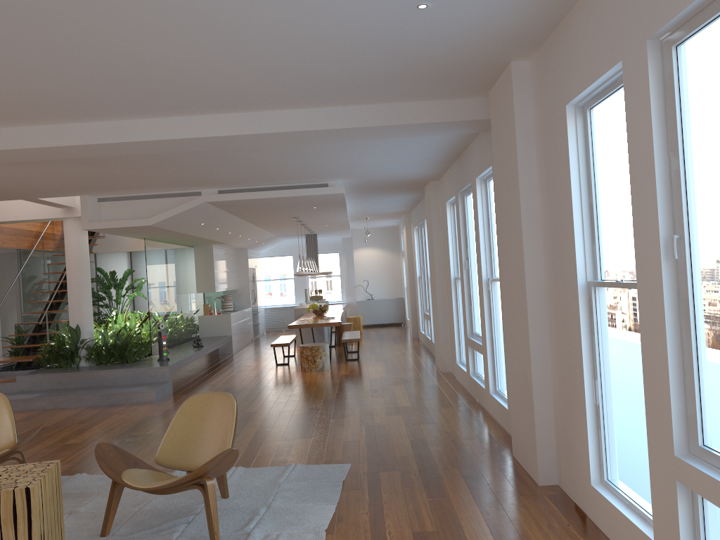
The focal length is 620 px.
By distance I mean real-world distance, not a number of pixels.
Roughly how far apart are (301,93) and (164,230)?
5.01 metres

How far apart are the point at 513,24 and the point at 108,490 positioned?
413 centimetres

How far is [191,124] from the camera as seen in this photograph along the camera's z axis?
494cm

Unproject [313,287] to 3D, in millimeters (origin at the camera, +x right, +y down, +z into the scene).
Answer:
(-1337, 520, 18099)

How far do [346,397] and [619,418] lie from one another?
4553mm

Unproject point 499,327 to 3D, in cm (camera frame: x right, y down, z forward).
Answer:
(132, 54, 588)

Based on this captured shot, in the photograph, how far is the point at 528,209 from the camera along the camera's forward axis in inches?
162

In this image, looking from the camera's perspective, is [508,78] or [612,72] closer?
[612,72]

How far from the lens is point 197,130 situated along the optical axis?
4935 mm

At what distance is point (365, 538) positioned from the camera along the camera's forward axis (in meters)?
3.46

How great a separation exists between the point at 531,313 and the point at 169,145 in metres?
3.19

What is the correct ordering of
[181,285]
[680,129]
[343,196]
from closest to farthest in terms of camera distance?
[680,129]
[343,196]
[181,285]

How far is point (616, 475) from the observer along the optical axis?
10.8ft

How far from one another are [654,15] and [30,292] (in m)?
11.2

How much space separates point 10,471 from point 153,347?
269 inches

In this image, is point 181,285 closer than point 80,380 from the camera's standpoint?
No

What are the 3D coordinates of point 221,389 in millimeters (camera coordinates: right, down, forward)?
(-1909, 1647, 8616)

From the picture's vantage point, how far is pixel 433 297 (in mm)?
9255

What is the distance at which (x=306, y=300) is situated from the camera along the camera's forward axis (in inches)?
590

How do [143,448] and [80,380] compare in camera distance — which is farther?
[80,380]

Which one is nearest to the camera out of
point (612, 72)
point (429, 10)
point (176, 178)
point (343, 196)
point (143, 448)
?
point (612, 72)

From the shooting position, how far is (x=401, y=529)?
3.55 m

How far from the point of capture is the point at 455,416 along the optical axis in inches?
242
